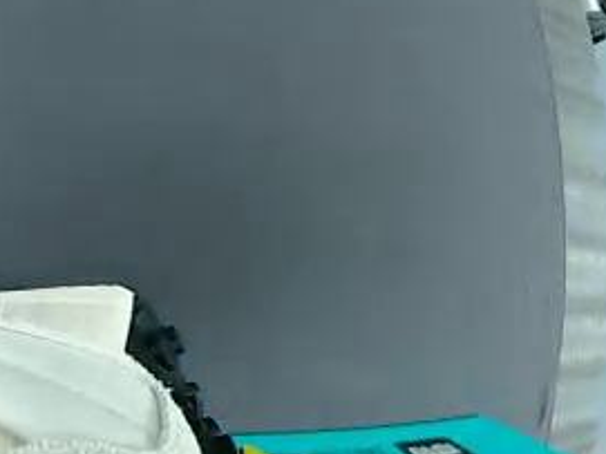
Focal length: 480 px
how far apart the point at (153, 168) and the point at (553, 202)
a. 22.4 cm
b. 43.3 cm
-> b. 43.3 cm
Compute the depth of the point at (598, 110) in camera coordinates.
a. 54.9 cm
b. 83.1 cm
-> a. 54.9 cm
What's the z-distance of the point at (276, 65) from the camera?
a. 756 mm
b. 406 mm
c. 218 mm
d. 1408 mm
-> b. 406 mm
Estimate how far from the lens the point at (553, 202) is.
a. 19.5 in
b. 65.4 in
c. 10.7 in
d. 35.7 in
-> a. 19.5 in
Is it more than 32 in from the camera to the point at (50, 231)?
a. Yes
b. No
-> b. No
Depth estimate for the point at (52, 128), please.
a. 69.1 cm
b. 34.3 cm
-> b. 34.3 cm
